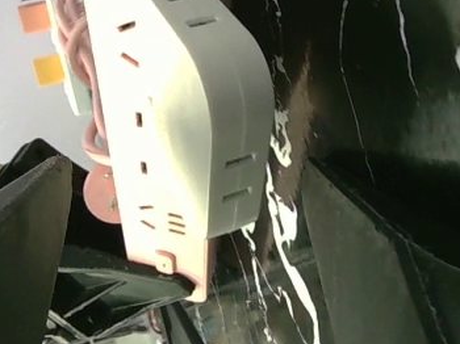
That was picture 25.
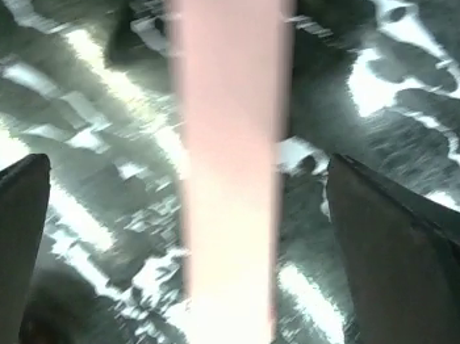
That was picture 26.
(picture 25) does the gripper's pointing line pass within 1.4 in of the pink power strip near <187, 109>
Yes.

